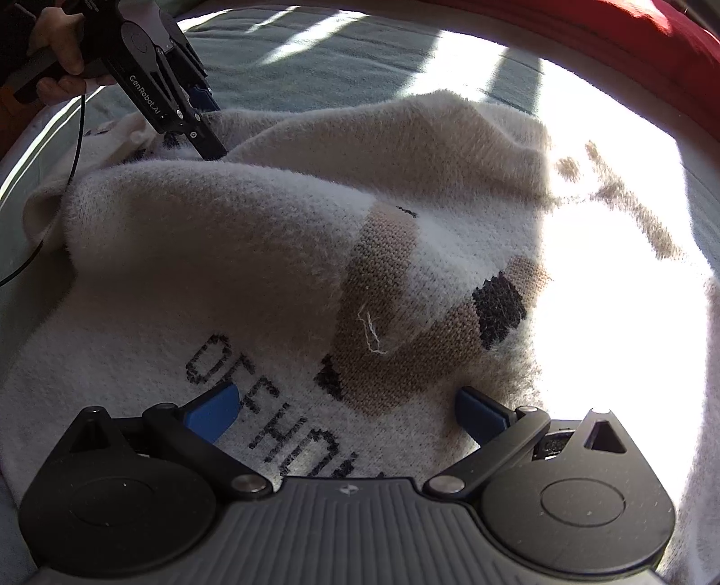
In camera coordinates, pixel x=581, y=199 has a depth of 17.3 cm.
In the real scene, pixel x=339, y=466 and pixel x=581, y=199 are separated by 21.5 cm, point to point.
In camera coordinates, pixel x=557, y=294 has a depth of 15.2 cm.
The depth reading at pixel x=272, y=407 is 15.4 cm.
